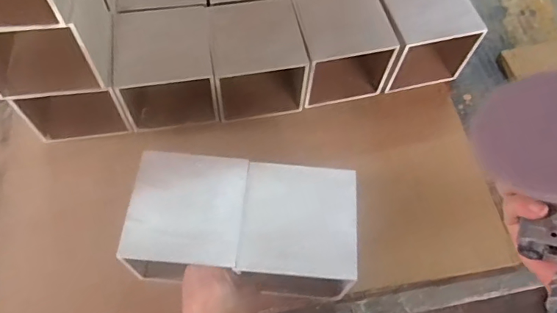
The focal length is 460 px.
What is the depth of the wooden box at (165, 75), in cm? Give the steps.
Edge pixels: (165, 9), (165, 127)
Actual span ~ 15.4 cm
Span in the image = 127 - 9 = 118 px
Distance = focal length * actual span / span in the image = 460 * 15.4 / 118 = 60.0 cm
